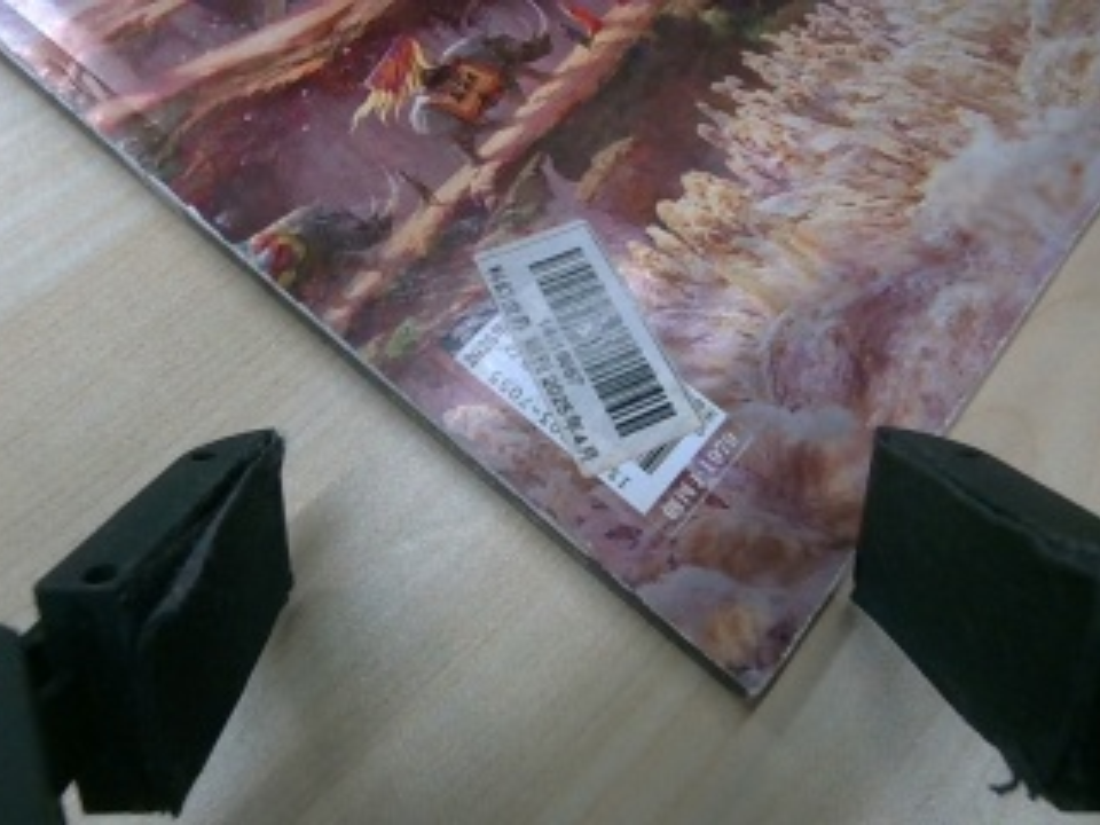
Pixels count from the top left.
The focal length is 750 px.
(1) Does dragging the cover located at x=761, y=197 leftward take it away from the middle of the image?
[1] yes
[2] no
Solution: 2
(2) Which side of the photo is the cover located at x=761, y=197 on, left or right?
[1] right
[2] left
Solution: 1
